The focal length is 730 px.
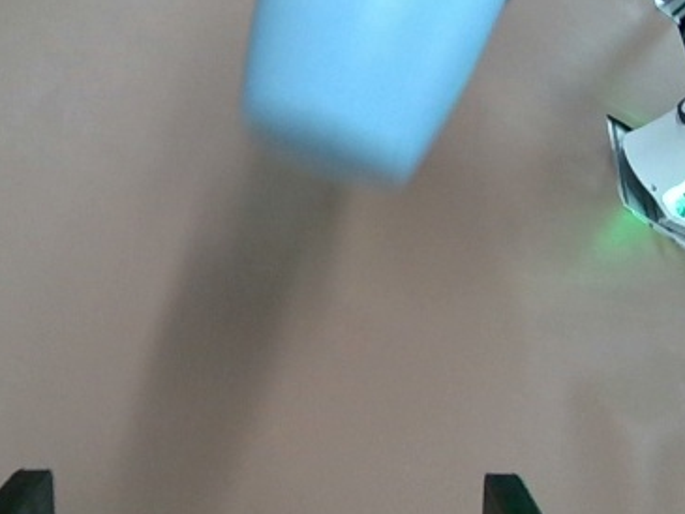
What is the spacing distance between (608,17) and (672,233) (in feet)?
1.695

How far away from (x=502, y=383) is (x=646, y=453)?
0.171 m

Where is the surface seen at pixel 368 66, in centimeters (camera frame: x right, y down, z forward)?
(0.8, -6.1, 23.1)

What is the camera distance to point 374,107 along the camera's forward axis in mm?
233

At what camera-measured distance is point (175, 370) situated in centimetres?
47.0

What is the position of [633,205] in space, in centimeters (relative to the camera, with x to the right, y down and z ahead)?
(37.2, -6.7, 94.1)

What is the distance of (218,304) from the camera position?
0.514 meters

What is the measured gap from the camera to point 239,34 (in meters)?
0.687

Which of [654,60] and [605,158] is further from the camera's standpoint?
[654,60]

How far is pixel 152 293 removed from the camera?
491 millimetres

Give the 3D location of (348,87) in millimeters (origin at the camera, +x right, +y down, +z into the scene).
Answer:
(2, -55, 231)

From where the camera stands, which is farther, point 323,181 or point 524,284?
point 524,284

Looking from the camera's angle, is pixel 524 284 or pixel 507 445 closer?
pixel 507 445

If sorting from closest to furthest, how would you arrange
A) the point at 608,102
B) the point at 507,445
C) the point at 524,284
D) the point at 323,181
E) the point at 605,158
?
1. the point at 507,445
2. the point at 323,181
3. the point at 524,284
4. the point at 605,158
5. the point at 608,102

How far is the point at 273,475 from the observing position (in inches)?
18.54

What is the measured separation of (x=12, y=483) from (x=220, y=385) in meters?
0.342

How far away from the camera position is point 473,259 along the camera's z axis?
0.700 meters

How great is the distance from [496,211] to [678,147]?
325 mm

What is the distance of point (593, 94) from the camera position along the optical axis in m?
1.067

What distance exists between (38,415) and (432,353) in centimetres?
31.3

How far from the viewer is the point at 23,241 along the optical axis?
457mm

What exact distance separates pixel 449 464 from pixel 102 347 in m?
0.269

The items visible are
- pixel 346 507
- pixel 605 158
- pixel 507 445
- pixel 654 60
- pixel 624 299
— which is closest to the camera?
pixel 346 507
